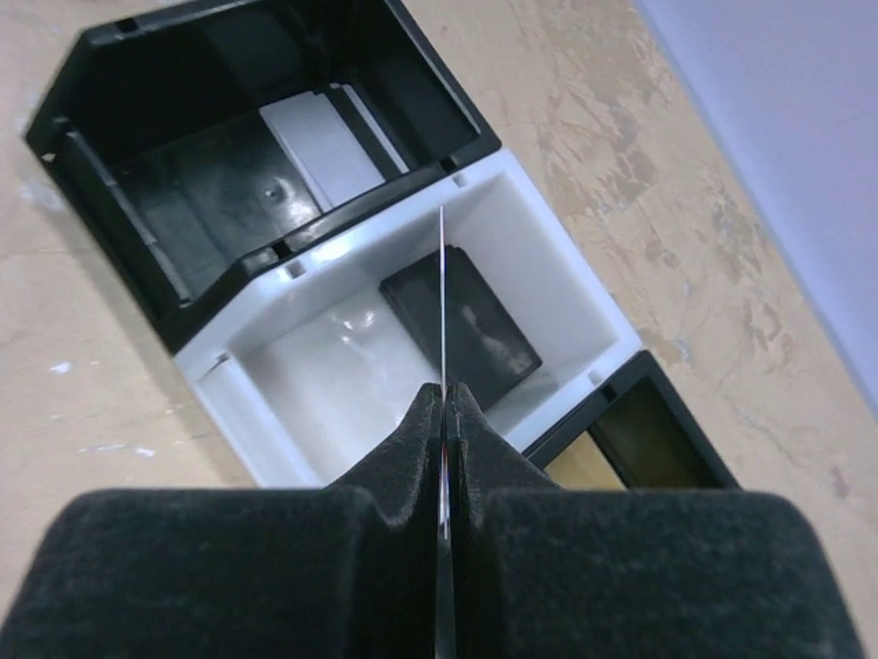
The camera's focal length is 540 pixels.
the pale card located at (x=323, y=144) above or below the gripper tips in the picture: Above.
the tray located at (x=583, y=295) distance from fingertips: 0.134m.
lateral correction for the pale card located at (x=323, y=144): Left.
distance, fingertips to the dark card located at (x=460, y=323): 0.162m.
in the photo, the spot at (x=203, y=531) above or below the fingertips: Below.
